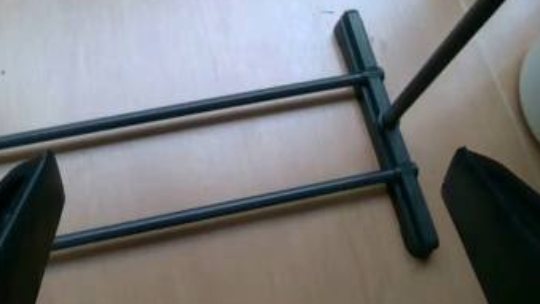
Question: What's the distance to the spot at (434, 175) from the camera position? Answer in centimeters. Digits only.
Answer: 82.6

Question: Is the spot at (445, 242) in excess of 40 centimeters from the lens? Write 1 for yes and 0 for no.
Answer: 1

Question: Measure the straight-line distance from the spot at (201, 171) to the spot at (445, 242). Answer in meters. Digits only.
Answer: 0.377

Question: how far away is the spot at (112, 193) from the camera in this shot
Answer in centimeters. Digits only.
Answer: 74.0

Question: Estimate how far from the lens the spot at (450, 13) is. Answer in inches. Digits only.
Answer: 37.5

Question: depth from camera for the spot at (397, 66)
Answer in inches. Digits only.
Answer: 35.3

